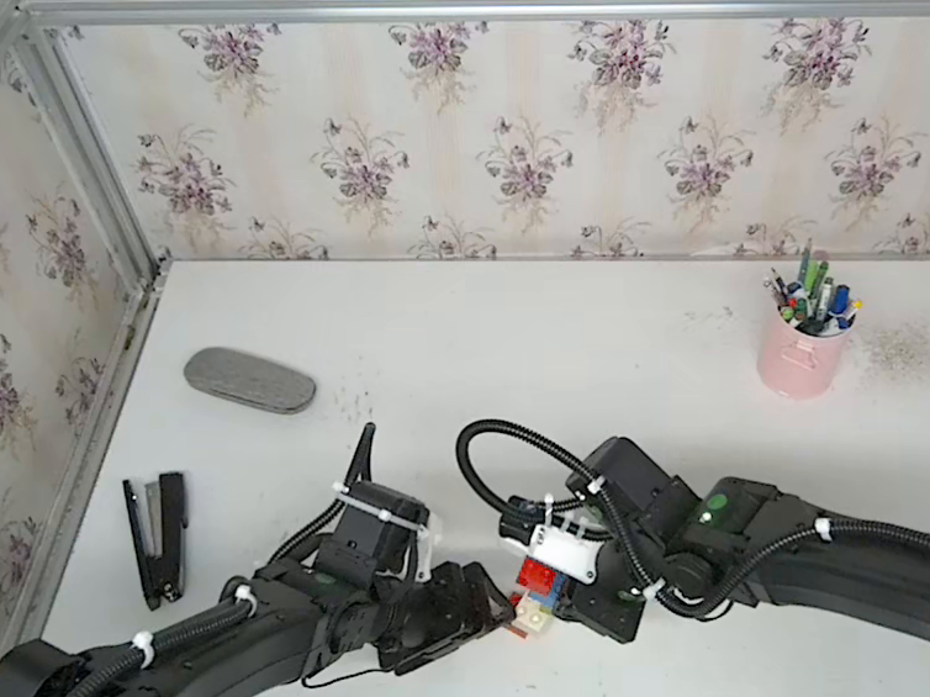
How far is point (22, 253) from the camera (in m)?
0.994
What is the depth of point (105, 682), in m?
0.466
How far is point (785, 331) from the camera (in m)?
1.008
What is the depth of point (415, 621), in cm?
76.1
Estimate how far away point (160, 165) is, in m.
1.136
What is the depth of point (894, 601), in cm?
52.0
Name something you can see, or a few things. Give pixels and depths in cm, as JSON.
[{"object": "pink pen cup", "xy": [794, 362], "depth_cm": 102.4}, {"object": "pens in cup", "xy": [812, 304], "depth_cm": 105.8}, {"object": "black stapler", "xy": [159, 523], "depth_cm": 94.4}, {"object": "grey oval eraser", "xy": [248, 378], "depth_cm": 104.7}]
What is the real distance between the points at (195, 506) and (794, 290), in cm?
71.5
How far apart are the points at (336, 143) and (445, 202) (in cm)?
16.1
